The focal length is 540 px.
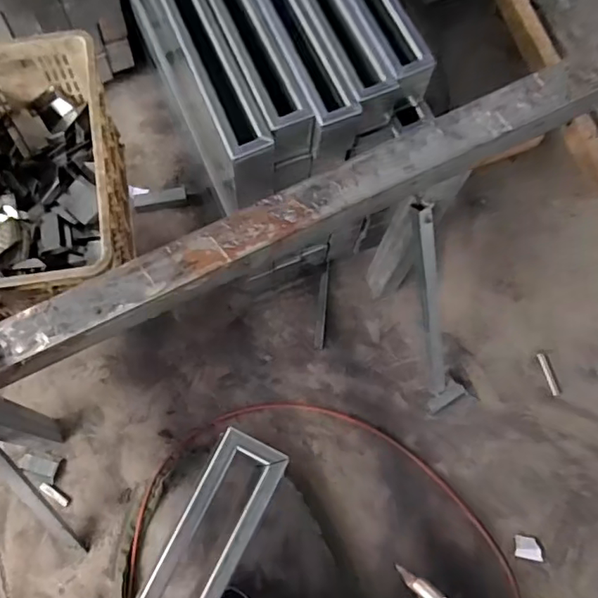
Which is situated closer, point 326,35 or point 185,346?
point 326,35

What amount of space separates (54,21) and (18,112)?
0.489 metres

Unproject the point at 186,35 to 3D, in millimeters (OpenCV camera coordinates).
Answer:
(-216, -475, 1049)

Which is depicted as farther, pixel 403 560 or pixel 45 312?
pixel 403 560

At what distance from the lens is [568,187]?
1.714 meters

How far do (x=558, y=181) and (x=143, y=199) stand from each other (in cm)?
119.0

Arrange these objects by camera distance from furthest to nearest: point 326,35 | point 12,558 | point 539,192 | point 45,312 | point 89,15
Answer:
point 539,192 > point 89,15 > point 12,558 > point 326,35 > point 45,312

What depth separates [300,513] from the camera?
51.23 inches

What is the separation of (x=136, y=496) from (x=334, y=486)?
528 millimetres

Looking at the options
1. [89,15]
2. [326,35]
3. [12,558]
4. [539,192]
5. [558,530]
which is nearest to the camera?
[326,35]

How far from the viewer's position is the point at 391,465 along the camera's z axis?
140.6 centimetres

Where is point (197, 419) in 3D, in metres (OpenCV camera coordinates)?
(-0.284, 0.338, 1.433)

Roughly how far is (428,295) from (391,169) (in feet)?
1.235

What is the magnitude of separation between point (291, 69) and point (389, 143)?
0.224m

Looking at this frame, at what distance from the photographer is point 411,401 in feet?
4.882

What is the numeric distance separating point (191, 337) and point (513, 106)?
0.915m

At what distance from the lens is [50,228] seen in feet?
3.638

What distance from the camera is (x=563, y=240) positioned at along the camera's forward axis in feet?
5.560

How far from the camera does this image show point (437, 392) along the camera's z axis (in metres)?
1.479

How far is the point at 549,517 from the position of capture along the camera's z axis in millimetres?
1396

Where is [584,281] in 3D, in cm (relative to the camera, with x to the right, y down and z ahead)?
(78.7, -3.1, 167.6)

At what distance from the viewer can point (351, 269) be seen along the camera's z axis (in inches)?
64.29

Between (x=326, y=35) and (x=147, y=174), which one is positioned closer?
(x=326, y=35)
